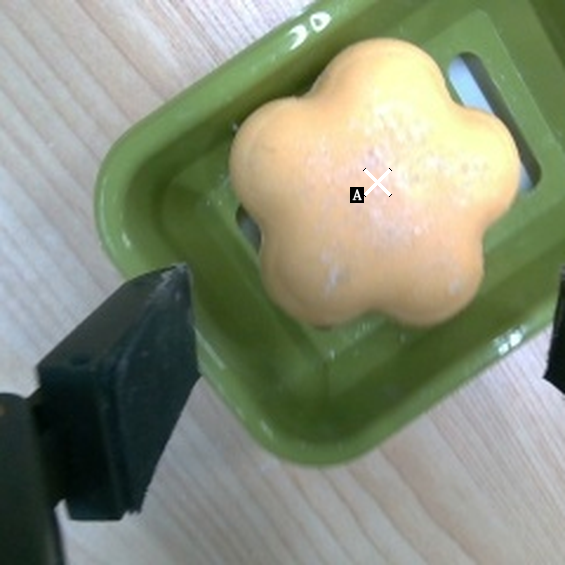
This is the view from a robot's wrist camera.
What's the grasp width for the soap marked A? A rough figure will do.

52 mm.

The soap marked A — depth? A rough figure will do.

84 mm.

